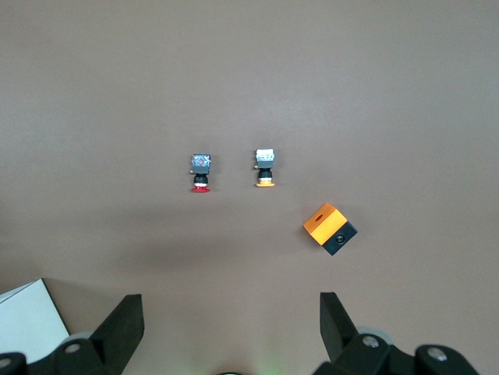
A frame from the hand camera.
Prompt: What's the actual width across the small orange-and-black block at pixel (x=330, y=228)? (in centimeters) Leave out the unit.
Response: 8.9

